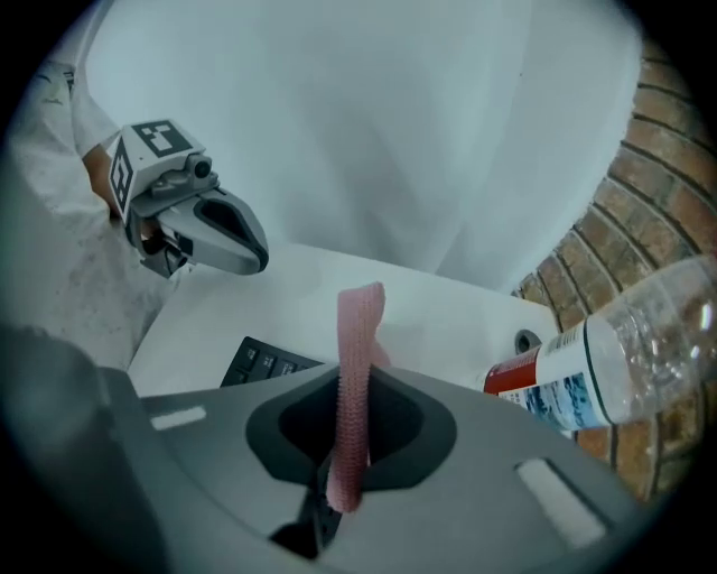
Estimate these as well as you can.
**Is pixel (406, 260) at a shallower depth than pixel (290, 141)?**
No.

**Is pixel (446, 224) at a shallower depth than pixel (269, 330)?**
No.

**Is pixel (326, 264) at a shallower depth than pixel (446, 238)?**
Yes.

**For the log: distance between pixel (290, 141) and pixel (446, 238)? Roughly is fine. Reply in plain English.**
The 3D distance between pixel (290, 141) and pixel (446, 238) comes to 37 cm.

